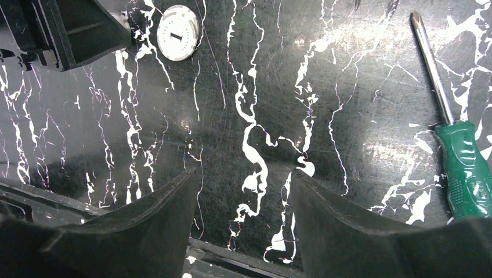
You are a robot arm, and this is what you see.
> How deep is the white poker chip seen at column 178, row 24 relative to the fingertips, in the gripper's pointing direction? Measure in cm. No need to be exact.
13 centimetres
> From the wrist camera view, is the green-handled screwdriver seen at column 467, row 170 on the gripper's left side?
no
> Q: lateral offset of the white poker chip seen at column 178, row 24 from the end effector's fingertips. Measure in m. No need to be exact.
0.05 metres to the left
